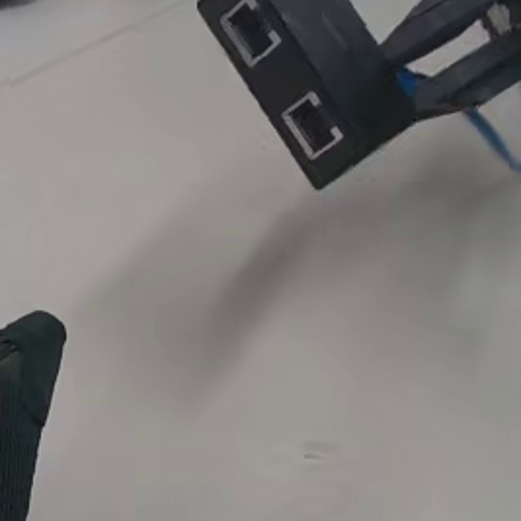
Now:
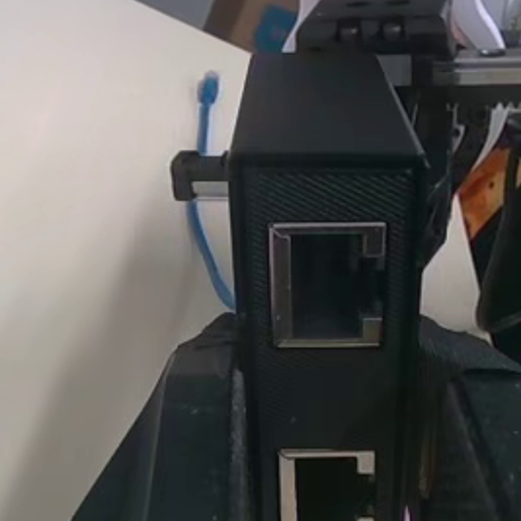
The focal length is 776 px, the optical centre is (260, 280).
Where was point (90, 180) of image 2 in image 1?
hidden
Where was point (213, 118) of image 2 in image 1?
hidden
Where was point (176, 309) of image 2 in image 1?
[421, 258]
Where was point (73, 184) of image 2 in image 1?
hidden
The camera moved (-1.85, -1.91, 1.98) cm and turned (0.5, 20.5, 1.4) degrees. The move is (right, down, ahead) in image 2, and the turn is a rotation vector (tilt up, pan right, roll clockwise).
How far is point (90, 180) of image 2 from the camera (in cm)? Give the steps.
In image 1: hidden, so can't triangulate
Depth ≈ 37.9 cm
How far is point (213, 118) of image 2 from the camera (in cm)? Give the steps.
In image 1: hidden, so can't triangulate
Depth ≈ 49.8 cm
